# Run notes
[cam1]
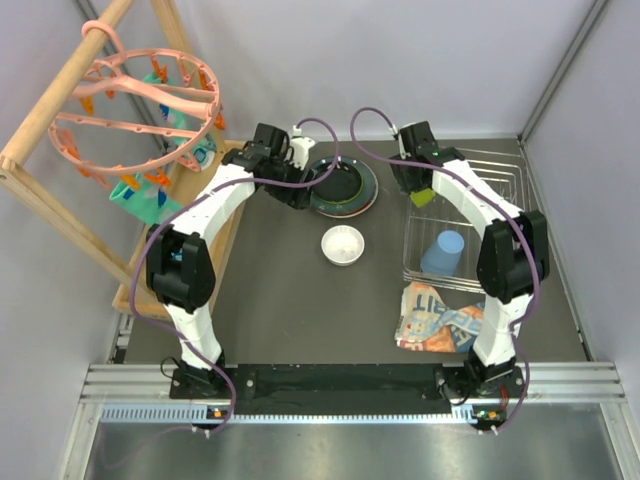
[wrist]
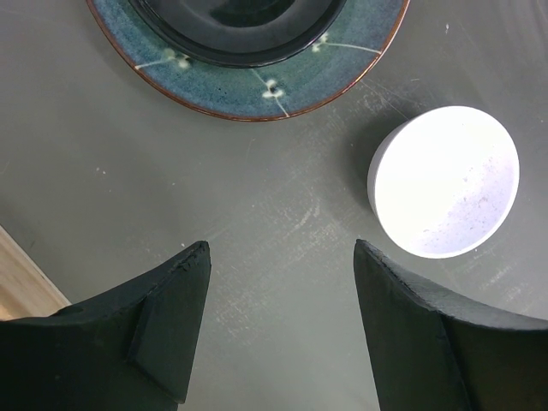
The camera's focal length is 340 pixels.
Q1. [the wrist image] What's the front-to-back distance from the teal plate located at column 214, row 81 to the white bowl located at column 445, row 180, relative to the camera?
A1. 6.3 cm.

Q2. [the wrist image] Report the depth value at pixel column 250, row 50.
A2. 21.4 cm.

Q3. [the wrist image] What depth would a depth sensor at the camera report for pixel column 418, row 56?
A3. 26.7 cm.

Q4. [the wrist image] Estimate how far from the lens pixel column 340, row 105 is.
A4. 26.9 cm.

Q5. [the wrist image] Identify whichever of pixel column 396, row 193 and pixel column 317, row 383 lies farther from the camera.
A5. Pixel column 317, row 383.

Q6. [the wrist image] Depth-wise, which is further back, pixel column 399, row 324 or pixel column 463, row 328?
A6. Pixel column 399, row 324.

